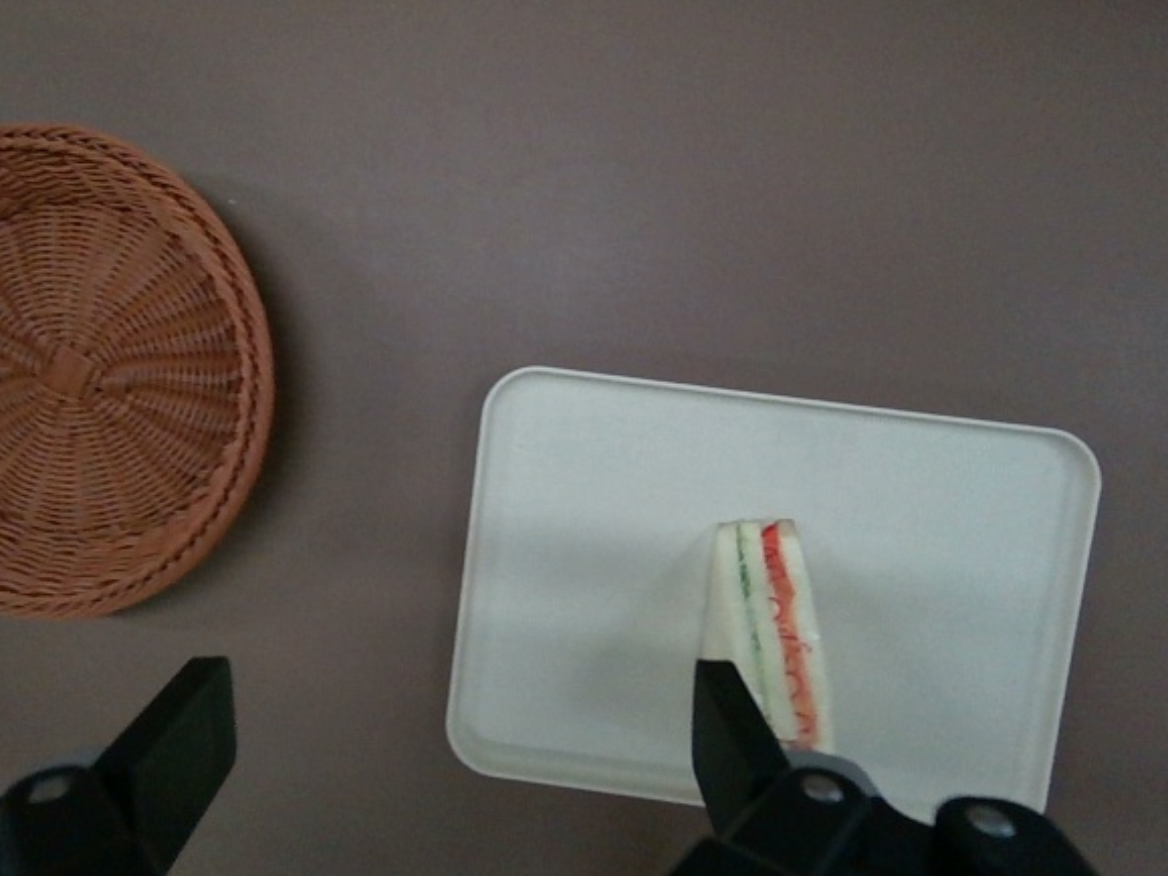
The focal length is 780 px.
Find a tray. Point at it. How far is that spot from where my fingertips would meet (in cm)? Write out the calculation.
Where the fingertips would meet: at (469, 669), depth ≈ 16.3 cm
Tray: at (926, 529), depth ≈ 48.1 cm
Ahead = object depth - fingertip depth = 48.1 - 16.3 = 31.8 cm
Right of the fingertips ≈ 25.9 cm
Down from the fingertips ≈ 1.7 cm
Distance = sqrt(ahead^2 + right^2 + down^2) = sqrt(31.8^2 + 25.9^2 + 1.7^2) = 41.0 cm
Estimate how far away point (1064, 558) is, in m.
0.476
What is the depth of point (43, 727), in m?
0.527
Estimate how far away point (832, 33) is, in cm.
47.0
